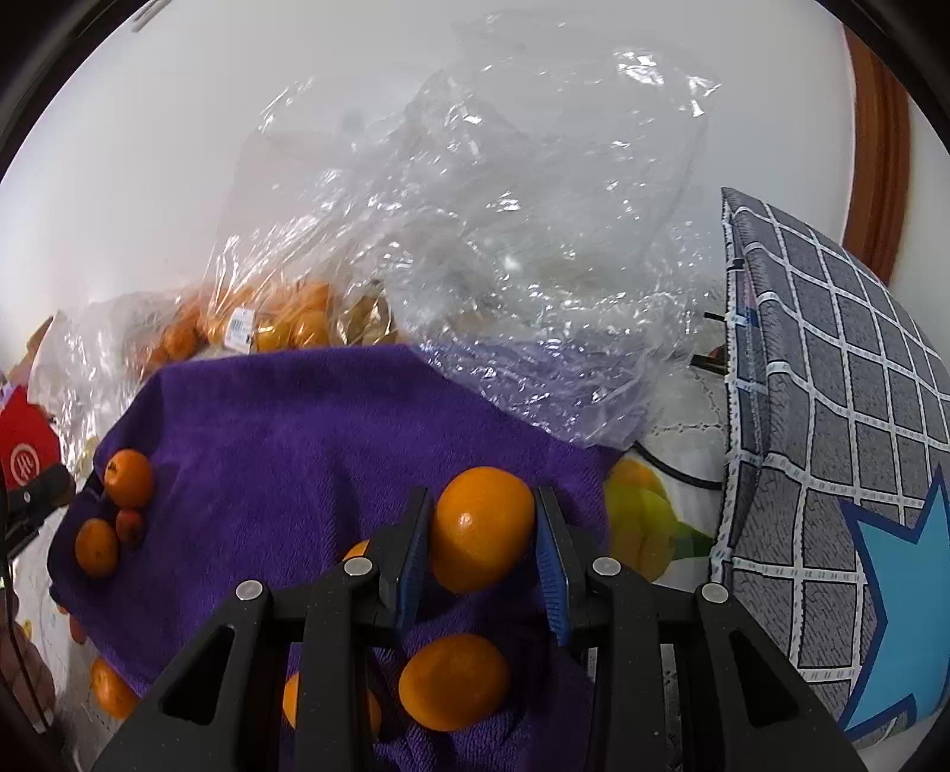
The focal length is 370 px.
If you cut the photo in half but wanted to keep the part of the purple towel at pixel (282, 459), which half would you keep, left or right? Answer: Left
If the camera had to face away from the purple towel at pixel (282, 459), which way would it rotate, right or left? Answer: Right
